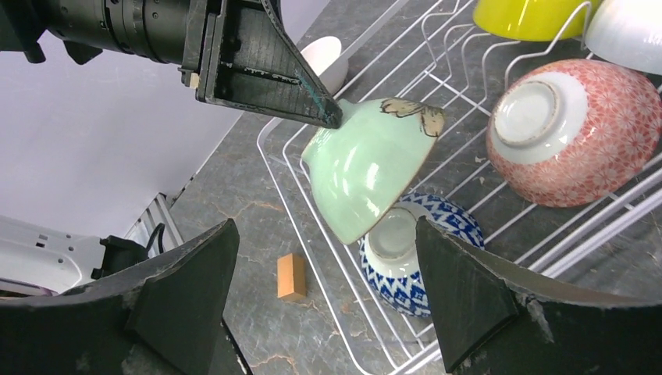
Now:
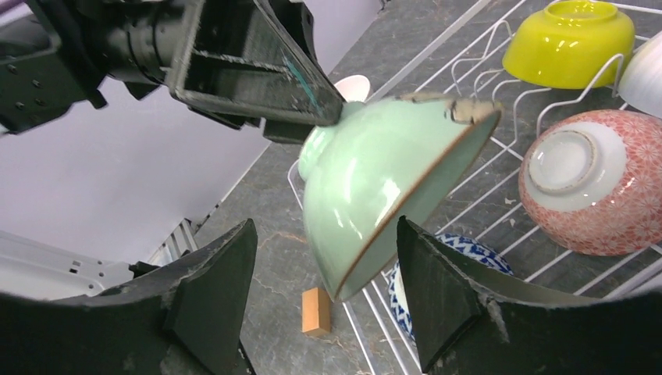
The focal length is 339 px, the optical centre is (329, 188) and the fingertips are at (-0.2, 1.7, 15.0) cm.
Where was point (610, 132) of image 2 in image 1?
[574, 81]
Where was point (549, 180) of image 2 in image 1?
[514, 133]
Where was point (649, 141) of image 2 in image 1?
[610, 88]
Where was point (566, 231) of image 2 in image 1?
[530, 184]
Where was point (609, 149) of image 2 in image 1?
[571, 98]
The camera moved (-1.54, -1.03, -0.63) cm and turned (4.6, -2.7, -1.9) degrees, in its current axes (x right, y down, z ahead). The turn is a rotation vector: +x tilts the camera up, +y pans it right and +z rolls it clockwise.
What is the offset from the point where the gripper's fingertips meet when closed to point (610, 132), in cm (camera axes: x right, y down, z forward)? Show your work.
Same point in image 1: (574, 81)
Lens distortion: small
With the camera's turn undone = (574, 81) rotated by (-4.6, 2.7, 1.9) degrees = (597, 115)
Shift in y = 115 - 132 = -17 px
Pixels from centre = 115 - 188 = -73 px
Depth = (focal length * move down - pixels from centre * move ahead) / shift = (339 * (-1.03) - (-73) * (-0.63)) / (-17) = (-349.17 - 45.99) / (-17) = -395.16 / (-17) = 23.2 cm
Right of the camera ≈ 19.5 cm
Down from the camera ≈ -3.9 cm
Offset = (right, down, depth) - fingertips = (19.5, -3.9, 23.2) - (-0.2, 1.7, 15.0) = (19.7, -5.6, 8.2) cm
Between the fingers? no
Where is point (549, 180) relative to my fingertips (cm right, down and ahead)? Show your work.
Same point in image 1: (514, 133)
Lens distortion: small, but the shift is too small to rely on once the turn is undone
Depth by eye ≈ 24.8 cm
Right of the camera ≈ 16.3 cm
Down from the camera ≈ -0.6 cm
Offset = (right, down, depth) - fingertips = (16.3, -0.6, 24.8) - (-0.2, 1.7, 15.0) = (16.5, -2.3, 9.8) cm
Between the fingers? no
